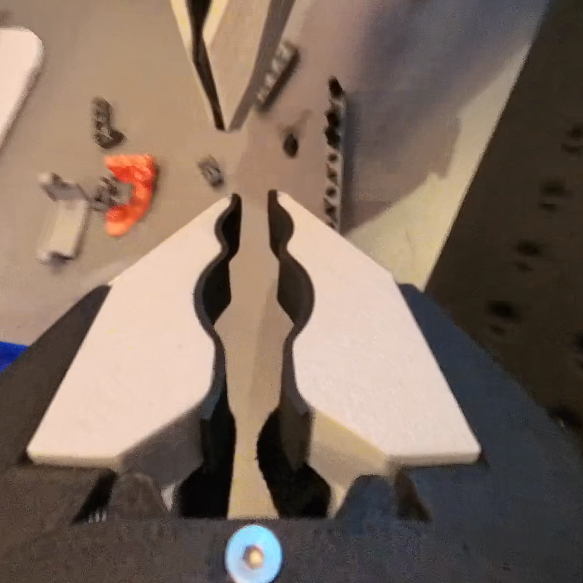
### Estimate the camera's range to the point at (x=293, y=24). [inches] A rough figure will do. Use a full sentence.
The depth of the point at (x=293, y=24) is 9 in.

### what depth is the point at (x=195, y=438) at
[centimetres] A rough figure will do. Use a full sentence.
Seen from the camera, the point at (x=195, y=438) lies at a depth of 7 cm.

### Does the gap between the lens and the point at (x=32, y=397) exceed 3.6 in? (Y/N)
N

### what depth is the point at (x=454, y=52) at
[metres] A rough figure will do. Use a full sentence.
Relative to the camera, the point at (x=454, y=52) sits at a depth of 0.19 m.

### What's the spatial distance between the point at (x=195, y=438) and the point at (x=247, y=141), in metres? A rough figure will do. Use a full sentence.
In the real scene, the point at (x=195, y=438) and the point at (x=247, y=141) are separated by 0.17 m, point to point.

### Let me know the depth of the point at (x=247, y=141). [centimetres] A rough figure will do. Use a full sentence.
The range from the camera to the point at (x=247, y=141) is 21 cm.

